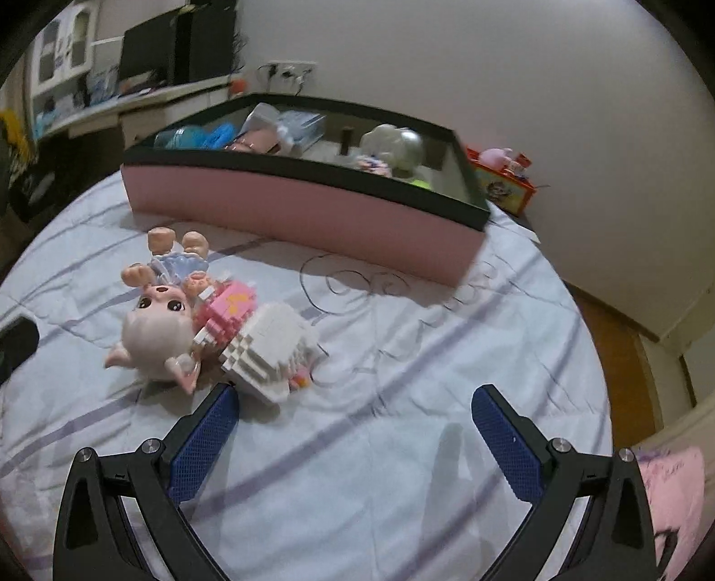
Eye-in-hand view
### The spot at pixel x=206, y=145 — depth in centimeters? Leave out the unit.
19.3

### Tell me: the spot at pixel x=180, y=472 or the spot at pixel x=457, y=378, which is nearer the camera?
spot at pixel x=180, y=472

### Of the spot at pixel x=218, y=483 and the spot at pixel x=237, y=273, which has the smaller depth?
spot at pixel x=218, y=483

### If I'm looking through this camera, how far away is the spot at pixel x=354, y=485 in centimeters? Leave out the unit.
9.0

### What's the distance to the spot at pixel x=430, y=97 from the camera position in centimeters? Leave out the unit.
96.4

### Based on this photo, what's the distance between the spot at pixel x=354, y=485 and the spot at pixel x=430, y=97 in centimeters? Leave out the unit.
130.3

